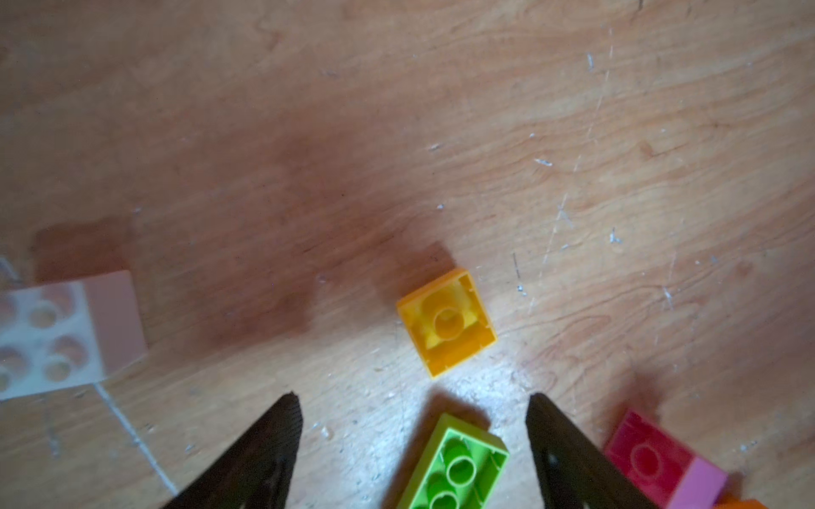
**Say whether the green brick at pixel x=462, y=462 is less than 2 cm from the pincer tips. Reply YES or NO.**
NO

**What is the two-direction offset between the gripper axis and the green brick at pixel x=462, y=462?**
Move 2.3 cm to the right and 5.1 cm down.

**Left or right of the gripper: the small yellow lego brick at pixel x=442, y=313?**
The answer is right.

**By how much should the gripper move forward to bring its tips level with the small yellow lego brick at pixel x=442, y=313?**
I'd say 3.2 cm.

